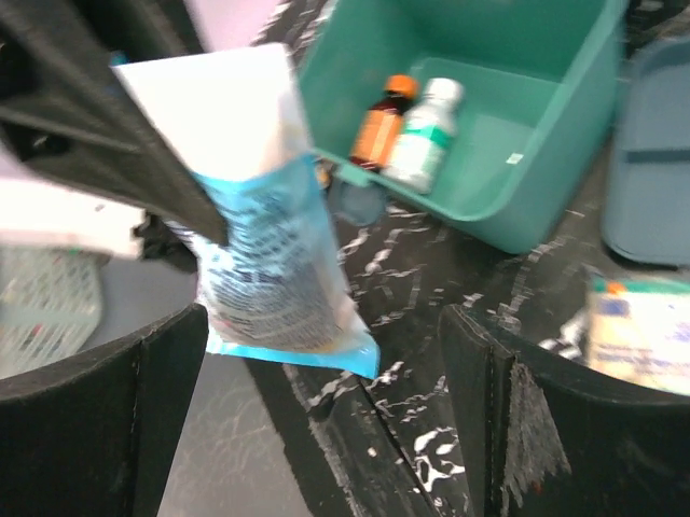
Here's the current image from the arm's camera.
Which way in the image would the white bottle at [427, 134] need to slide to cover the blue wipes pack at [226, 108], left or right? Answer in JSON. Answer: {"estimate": "left"}
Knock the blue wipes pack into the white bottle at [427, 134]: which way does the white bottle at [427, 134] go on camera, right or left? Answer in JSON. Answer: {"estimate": "right"}
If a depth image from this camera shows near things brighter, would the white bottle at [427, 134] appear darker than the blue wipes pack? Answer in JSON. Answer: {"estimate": "yes"}
